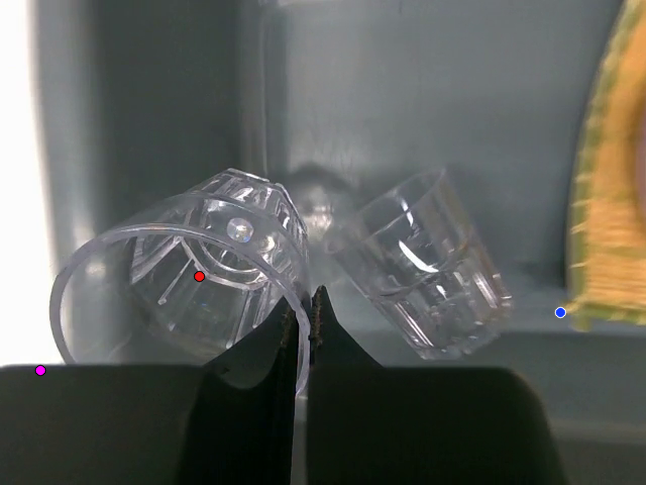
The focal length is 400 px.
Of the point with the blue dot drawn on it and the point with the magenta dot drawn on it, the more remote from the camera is the point with the blue dot drawn on it.
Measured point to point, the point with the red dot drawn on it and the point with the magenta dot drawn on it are fifteen centimetres apart.
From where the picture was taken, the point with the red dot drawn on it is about eighteen centimetres away.
